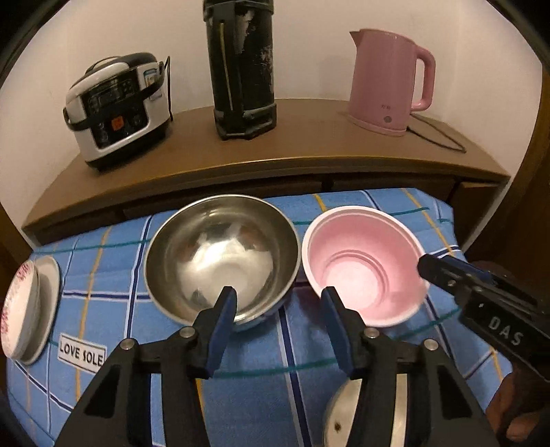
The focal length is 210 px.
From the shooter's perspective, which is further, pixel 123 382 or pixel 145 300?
pixel 145 300

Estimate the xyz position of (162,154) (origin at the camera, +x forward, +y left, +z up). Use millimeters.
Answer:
(303, 194, 140)

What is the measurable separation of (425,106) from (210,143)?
1.517 ft

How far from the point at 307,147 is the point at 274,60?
0.39m

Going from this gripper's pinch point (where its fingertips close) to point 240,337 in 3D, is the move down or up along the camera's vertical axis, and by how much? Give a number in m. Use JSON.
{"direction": "down", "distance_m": 0.053}

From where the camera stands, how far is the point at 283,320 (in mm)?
177

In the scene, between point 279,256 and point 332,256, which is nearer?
point 279,256

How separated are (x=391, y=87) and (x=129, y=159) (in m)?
0.52

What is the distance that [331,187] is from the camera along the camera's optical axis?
0.32m

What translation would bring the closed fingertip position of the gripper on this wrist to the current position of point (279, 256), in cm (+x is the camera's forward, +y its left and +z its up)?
(4.0, -0.2, 1.9)

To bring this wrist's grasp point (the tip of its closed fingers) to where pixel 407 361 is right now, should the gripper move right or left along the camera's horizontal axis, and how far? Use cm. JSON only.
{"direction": "right", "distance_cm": 5.1}

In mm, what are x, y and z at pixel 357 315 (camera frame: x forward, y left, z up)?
(88, -37, -36)

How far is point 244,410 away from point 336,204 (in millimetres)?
257

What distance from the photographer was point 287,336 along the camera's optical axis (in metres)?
0.17

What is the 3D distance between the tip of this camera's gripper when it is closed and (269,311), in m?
0.01

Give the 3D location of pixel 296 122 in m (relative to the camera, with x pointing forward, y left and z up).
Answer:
(0.372, -0.038, 0.224)

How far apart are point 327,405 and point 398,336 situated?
9.0 centimetres

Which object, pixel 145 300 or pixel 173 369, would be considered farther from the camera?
pixel 145 300

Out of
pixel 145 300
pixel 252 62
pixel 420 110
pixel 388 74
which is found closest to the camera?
pixel 145 300

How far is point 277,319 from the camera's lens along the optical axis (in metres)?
0.18

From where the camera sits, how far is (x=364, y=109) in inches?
13.49

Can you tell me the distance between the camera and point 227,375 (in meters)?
0.14

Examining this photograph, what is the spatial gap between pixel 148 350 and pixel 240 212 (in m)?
0.15

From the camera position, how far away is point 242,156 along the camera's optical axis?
27.4 cm

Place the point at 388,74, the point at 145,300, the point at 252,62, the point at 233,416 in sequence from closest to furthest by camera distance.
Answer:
the point at 233,416 → the point at 145,300 → the point at 252,62 → the point at 388,74

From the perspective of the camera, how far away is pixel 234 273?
18.5cm

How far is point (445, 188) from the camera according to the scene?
0.35 m
